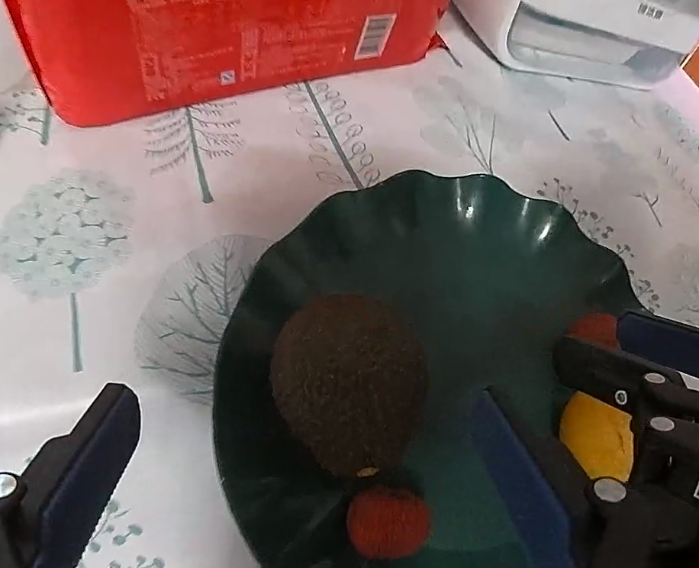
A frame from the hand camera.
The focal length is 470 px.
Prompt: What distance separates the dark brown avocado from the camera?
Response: Approximately 15.9 centimetres

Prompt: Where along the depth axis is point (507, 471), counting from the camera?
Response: Approximately 9.6 centimetres

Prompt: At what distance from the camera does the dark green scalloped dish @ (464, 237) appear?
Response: Approximately 24.8 centimetres

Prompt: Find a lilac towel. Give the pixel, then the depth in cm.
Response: I can't spot any lilac towel.

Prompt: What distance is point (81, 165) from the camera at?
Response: Approximately 24.5 centimetres

